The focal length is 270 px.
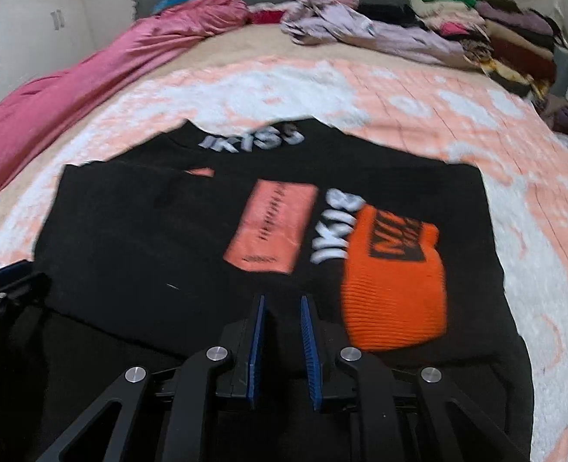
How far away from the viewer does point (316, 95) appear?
32.9 cm

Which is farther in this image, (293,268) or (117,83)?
(117,83)

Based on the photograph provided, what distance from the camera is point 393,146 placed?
0.237m

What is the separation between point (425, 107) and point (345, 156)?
215mm

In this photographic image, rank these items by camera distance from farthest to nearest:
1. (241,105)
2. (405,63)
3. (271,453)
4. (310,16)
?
(310,16) > (405,63) > (241,105) > (271,453)

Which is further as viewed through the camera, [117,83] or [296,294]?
[117,83]

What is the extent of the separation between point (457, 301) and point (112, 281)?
0.660ft

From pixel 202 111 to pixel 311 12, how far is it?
2.629 feet

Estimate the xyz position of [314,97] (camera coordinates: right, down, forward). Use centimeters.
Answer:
(4.1, -18.0, 32.6)

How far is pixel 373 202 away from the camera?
0.568 feet

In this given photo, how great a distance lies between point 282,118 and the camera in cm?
29.0

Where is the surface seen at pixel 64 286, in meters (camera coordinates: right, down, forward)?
(-0.154, 0.038, 0.137)

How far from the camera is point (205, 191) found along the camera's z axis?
0.625 feet

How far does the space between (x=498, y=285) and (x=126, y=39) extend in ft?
3.372

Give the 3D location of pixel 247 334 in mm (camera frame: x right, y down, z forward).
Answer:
(-13, 37, 88)

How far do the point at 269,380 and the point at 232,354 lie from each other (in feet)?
0.156

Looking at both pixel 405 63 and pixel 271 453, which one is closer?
pixel 271 453

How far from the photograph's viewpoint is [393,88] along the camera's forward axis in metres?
0.359

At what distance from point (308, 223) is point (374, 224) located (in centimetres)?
4.0

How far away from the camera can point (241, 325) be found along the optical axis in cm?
9.4

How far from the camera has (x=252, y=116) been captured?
0.301 m

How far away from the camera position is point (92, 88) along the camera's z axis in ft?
1.621

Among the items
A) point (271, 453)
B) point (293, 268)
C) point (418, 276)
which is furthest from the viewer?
point (293, 268)
